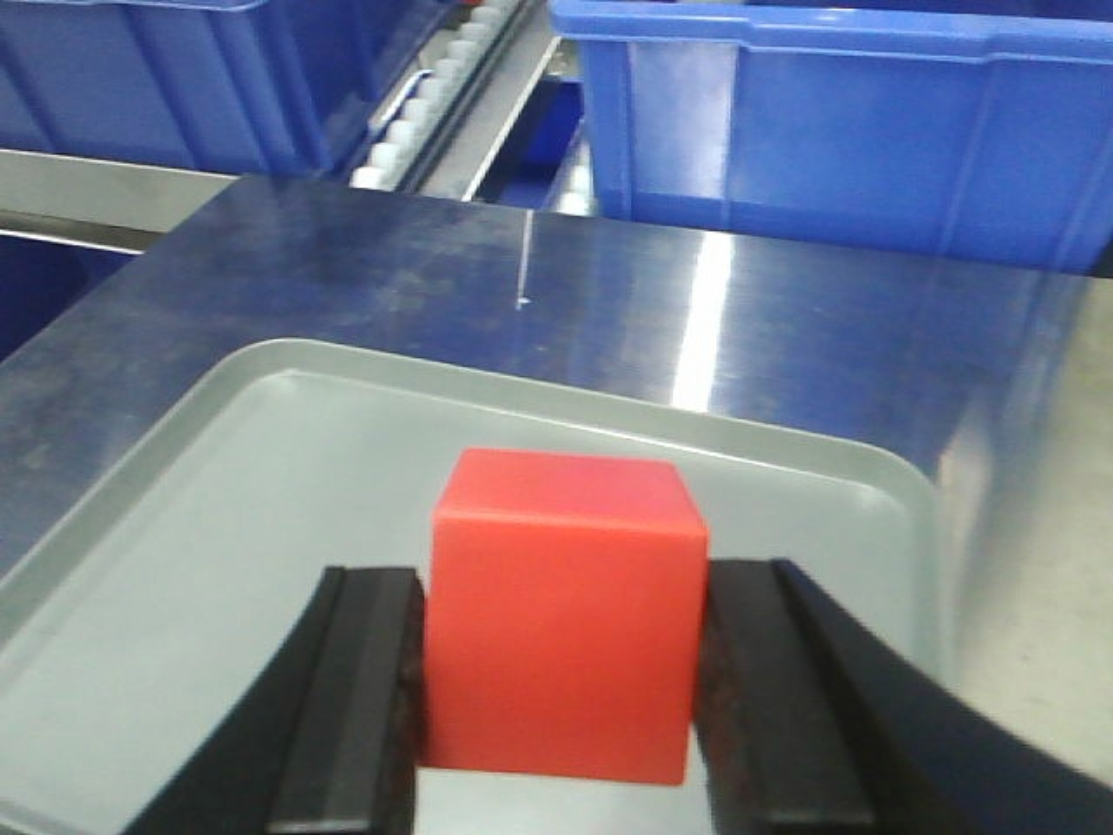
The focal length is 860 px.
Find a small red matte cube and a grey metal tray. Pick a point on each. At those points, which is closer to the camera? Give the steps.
Small red matte cube: at (566, 609), depth ≈ 10.3 cm
Grey metal tray: at (306, 456), depth ≈ 39.1 cm
Compare the depths: 10.3 < 39.1
Closer: small red matte cube
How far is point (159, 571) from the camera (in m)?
0.344
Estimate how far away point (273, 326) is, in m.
0.477
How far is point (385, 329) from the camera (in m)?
0.470
